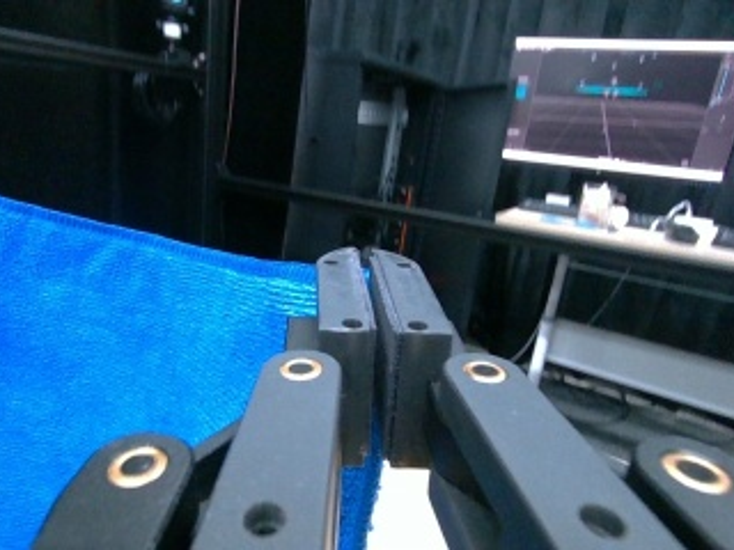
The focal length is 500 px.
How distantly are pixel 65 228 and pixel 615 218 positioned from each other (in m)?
1.319

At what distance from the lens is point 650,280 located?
183.4cm

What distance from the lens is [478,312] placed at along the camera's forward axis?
2150mm

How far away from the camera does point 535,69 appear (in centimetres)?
152.4

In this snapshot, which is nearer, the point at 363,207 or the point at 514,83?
the point at 363,207

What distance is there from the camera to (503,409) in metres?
0.065

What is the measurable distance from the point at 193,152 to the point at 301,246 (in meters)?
0.478

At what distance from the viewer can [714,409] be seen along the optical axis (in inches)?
59.61

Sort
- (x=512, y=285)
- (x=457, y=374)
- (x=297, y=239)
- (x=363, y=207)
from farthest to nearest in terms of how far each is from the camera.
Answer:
(x=512, y=285)
(x=297, y=239)
(x=363, y=207)
(x=457, y=374)

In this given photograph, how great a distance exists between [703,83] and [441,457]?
1.671 m

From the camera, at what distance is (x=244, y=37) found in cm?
146.0

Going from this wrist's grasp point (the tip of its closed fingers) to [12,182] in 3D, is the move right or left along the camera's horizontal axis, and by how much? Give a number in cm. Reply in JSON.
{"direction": "left", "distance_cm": 86.4}

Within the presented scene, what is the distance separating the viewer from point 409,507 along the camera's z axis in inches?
16.59

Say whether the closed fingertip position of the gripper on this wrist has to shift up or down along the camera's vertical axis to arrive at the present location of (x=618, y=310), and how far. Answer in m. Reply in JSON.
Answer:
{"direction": "down", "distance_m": 0.124}

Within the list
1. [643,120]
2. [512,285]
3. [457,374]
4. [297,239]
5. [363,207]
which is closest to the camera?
[457,374]

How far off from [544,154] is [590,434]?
0.934 meters

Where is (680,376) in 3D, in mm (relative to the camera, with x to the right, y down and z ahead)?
(912, 299, 1540)

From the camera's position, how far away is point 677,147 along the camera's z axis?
1441 millimetres

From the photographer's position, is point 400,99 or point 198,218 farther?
point 400,99

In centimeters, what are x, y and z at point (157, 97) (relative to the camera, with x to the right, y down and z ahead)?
(-60.8, -51.5, 138.9)

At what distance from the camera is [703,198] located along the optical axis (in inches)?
67.25

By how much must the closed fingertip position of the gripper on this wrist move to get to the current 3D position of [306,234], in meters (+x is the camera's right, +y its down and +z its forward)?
(-0.214, -0.146, 1.616)

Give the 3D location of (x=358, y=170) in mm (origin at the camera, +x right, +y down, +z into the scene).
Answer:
(-38, -432, 2069)

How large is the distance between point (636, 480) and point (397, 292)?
46 millimetres

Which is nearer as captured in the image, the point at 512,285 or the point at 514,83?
the point at 514,83

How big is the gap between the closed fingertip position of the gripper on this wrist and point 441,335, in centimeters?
3.6

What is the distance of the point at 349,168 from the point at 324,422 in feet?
5.316
